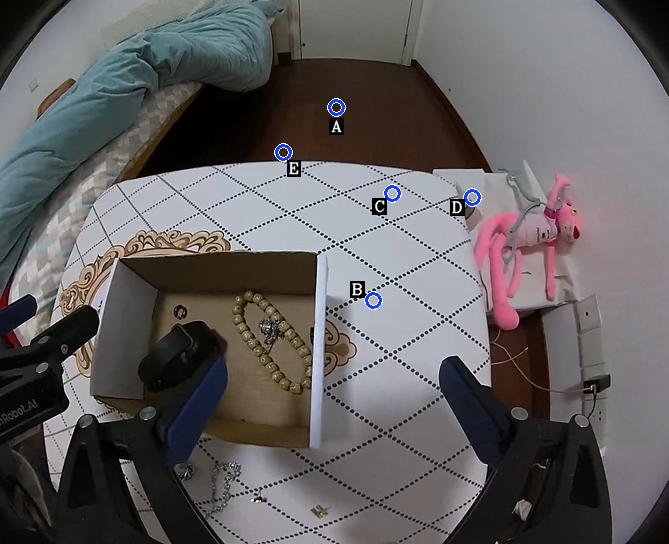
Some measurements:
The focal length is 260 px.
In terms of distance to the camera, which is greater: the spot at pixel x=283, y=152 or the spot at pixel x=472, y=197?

The spot at pixel x=283, y=152

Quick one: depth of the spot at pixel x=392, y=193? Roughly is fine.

28 centimetres

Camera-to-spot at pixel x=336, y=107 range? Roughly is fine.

109 centimetres

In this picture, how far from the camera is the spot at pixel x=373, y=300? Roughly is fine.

23 centimetres

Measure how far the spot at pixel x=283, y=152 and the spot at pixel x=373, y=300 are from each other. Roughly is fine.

92 centimetres

